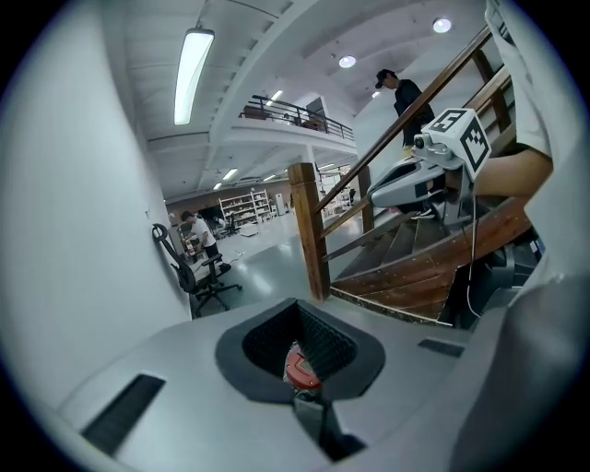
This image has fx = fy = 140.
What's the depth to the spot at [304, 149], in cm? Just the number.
358.8

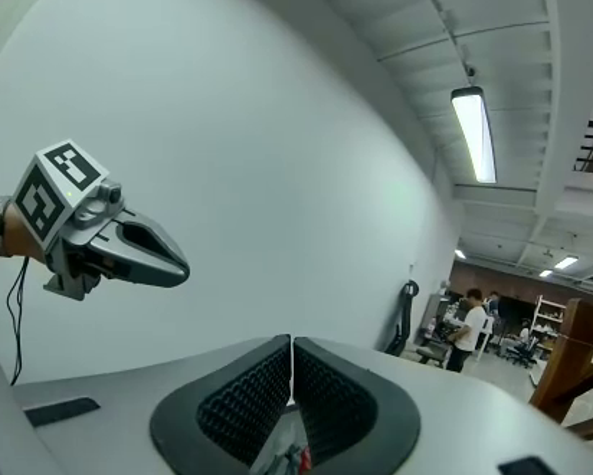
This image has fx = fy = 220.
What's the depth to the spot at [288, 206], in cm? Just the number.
100.3

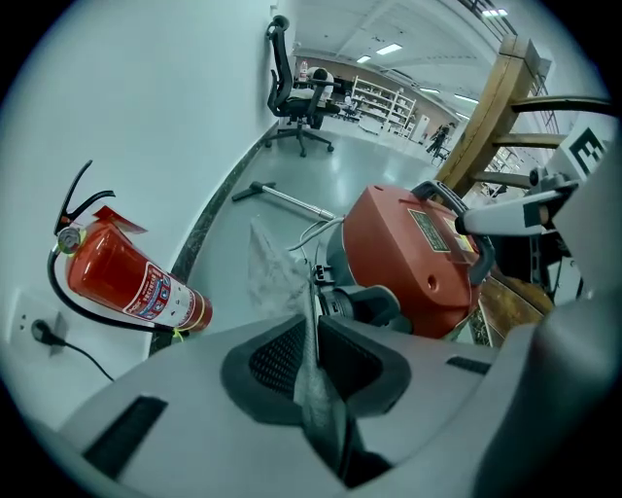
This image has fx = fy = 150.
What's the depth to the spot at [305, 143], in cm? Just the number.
142.6

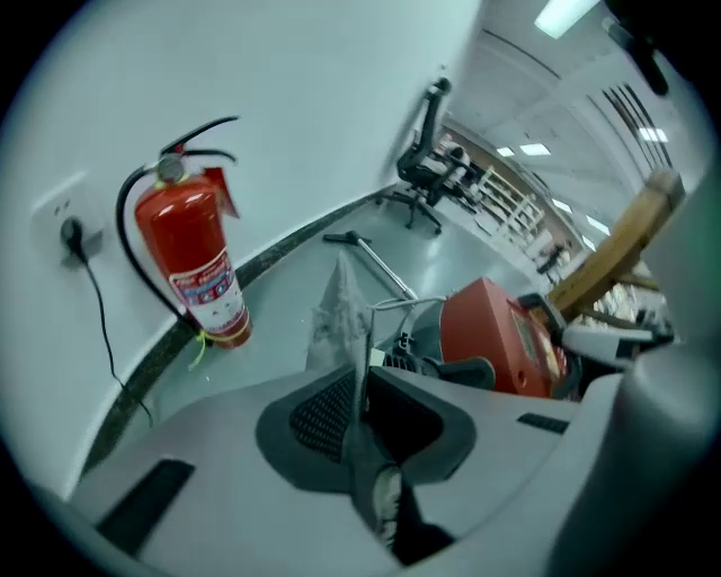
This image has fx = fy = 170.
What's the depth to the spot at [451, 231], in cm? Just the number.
179.6

